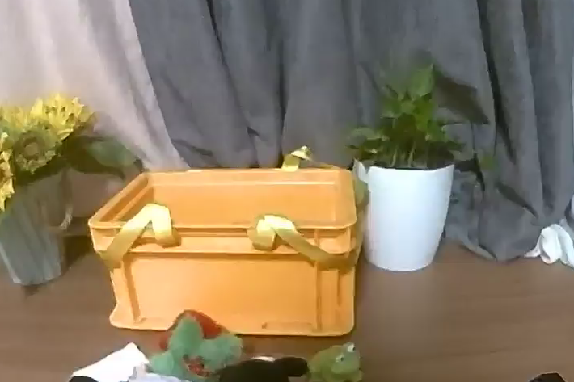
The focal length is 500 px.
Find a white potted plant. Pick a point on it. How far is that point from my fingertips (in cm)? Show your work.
Where the fingertips would meet: at (319, 368), depth ~ 12.9 cm
White potted plant: at (408, 155), depth ~ 68.3 cm
Ahead = object depth - fingertip depth = 68.3 - 12.9 = 55.4 cm
Right of the fingertips ~ 13.0 cm
Down from the fingertips ~ -14.3 cm
Straight-line distance = sqrt(ahead**2 + right**2 + down**2) = sqrt(55.4**2 + 13.0**2 + (-14.3)**2) = 58.7 cm
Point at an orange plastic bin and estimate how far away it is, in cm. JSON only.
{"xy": [259, 249], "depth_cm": 50.0}
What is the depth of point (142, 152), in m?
0.767
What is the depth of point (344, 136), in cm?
74.9
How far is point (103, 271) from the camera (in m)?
0.699
